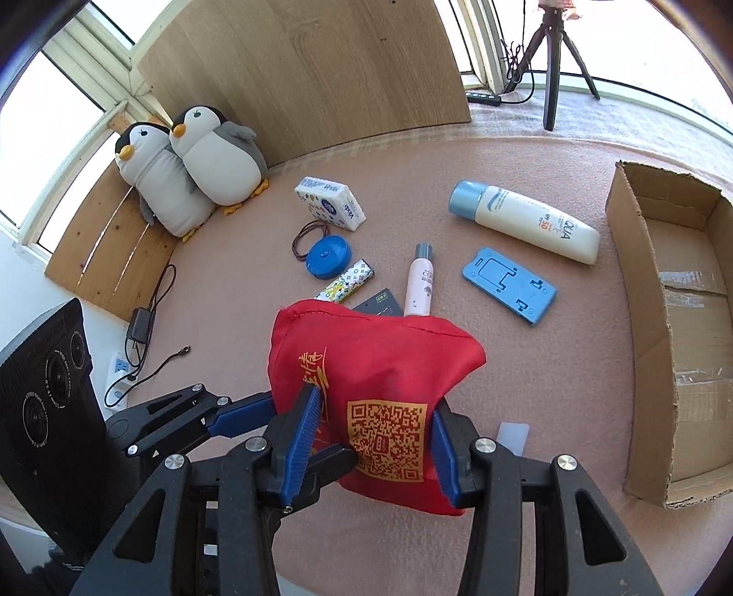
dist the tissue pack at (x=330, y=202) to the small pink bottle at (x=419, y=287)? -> 12.8 cm
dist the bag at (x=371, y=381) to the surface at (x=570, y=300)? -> 18.3 cm
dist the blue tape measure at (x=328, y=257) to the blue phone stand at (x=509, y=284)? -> 17.6 cm
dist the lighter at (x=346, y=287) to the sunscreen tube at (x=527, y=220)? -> 17.3 cm
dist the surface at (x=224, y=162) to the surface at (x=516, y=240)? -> 43.6 cm
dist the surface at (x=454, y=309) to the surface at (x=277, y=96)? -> 43.0 cm
